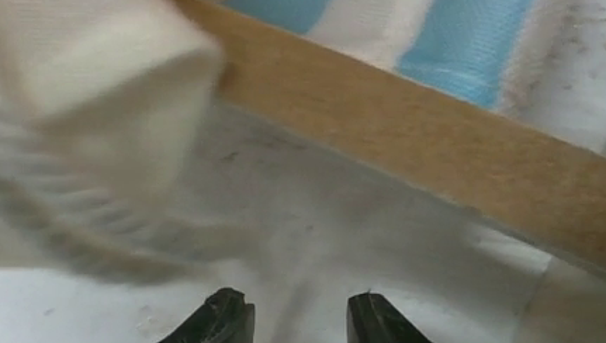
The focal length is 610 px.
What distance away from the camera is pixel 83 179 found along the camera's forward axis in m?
0.085

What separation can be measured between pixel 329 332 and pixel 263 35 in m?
0.130

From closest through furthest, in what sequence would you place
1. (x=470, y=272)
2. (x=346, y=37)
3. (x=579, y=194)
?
(x=579, y=194), (x=346, y=37), (x=470, y=272)

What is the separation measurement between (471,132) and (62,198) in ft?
0.183

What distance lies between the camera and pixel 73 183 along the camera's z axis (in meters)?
0.084

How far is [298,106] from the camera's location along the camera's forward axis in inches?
3.35

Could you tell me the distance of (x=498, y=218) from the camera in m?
0.074

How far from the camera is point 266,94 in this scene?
8.7cm

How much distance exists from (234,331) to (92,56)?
2.31 inches

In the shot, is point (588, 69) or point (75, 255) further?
point (588, 69)

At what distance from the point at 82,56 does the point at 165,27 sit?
1.1 cm

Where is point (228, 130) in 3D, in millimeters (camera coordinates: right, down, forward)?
(-26, -14, 219)

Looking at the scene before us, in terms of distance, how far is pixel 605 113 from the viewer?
0.191m

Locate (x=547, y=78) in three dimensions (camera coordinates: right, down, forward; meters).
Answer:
(0.079, -0.030, 0.198)

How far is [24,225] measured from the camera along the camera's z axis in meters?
0.088

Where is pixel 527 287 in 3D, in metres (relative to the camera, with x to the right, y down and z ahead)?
(0.069, 0.036, 0.184)

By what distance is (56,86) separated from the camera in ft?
0.257

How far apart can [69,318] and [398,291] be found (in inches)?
4.67

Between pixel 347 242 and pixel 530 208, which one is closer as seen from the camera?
pixel 530 208

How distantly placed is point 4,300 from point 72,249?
15.7 centimetres

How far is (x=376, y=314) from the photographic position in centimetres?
11.8

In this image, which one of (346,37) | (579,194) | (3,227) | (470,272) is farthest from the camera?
(470,272)
